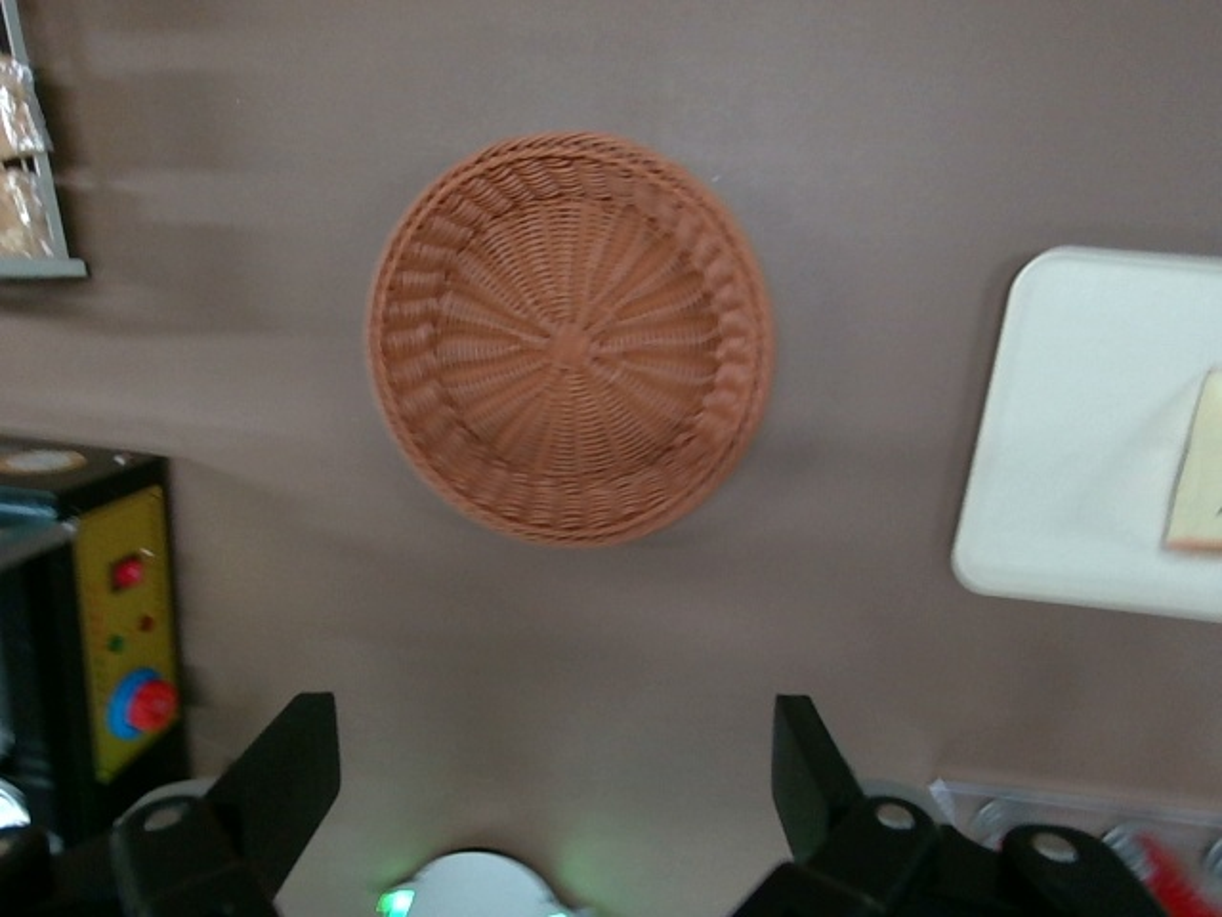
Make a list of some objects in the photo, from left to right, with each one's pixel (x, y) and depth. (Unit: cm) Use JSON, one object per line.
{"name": "black and yellow machine", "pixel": [92, 719], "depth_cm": 57.2}
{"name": "brown wicker basket", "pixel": [571, 337], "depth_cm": 56.8}
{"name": "white cutting board", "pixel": [1102, 362], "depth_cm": 54.8}

